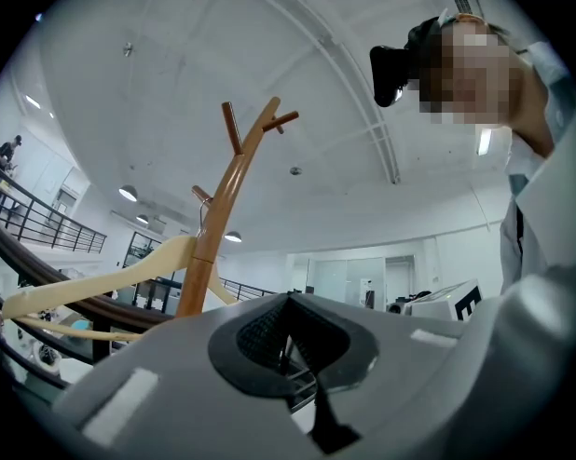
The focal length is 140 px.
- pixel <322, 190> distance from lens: 3.38 m
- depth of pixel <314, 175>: 2.97 m
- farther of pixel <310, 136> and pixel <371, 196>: Pixel <371, 196>
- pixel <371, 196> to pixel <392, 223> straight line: 0.77 m
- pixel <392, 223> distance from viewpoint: 2.30 m
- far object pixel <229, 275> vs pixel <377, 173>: Pixel <229, 275>
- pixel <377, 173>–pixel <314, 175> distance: 1.37 m
